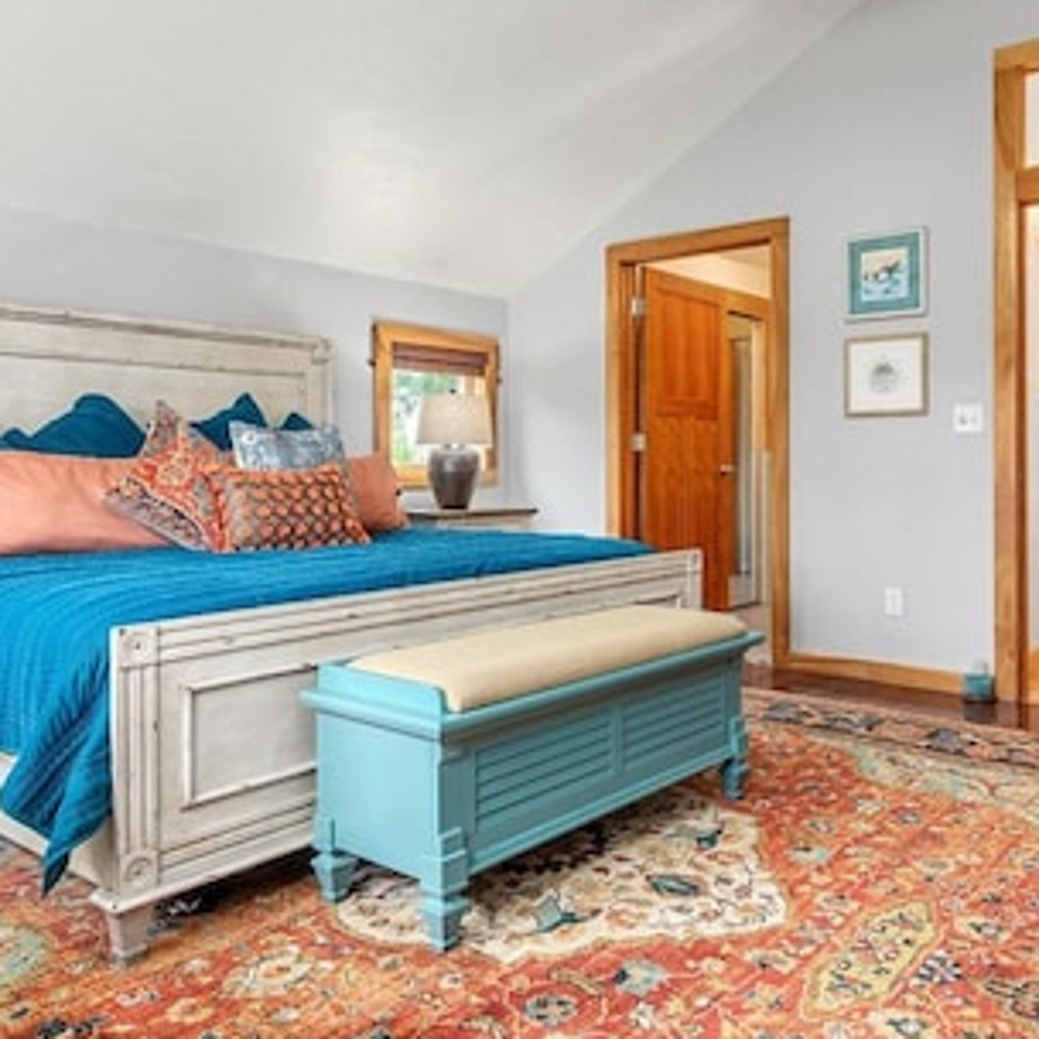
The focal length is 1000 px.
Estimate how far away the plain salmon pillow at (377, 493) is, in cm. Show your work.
Edges: (363, 454), (389, 531)
Actual size ≈ 30.3 cm
Apparent size = √((389 - 363)² + (531 - 454)²) = 81 px
Distance = focal length × actual size / apparent size = 1000 × 30.3 / 81 = 374.1 cm
